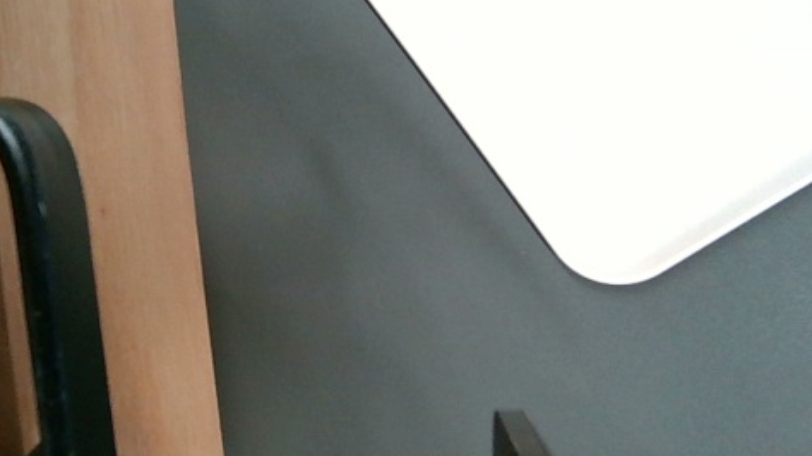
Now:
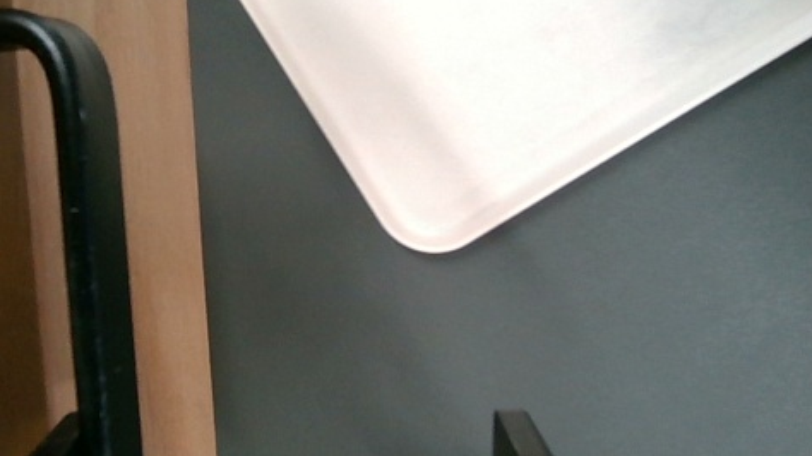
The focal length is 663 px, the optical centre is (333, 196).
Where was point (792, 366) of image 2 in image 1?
out of view
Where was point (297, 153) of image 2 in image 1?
[449, 180]
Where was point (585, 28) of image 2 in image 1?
[786, 25]
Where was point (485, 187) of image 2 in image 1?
[673, 208]
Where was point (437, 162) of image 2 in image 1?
[615, 182]
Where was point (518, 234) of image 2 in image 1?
[713, 257]
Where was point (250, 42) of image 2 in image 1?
[390, 61]
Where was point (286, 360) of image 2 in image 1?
[444, 406]
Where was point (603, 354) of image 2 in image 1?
out of view
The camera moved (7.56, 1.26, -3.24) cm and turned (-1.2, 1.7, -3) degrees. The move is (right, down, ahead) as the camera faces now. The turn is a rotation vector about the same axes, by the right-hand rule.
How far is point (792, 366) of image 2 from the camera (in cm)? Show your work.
Same point in image 1: out of view, so can't triangulate
Depth ≈ 32.8 cm
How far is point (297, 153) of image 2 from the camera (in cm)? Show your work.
Same point in image 1: (449, 180)
Lens distortion: small
Corrected for the turn = (449, 180) rotated by (1.2, -1.7, 3) degrees = (430, 172)
Parallax in x = 430 - 297 = 133 px
Pixels from centre = 430 - 333 = 97 px
Depth = (focal length * move right - pixels from centre * move ahead) / parallax = (663 * 7.56 - 97 * (-3.24)) / 133 = (5012.28 - (-314.28)) / 133 = 5326.56 / 133 = 40.0 cm
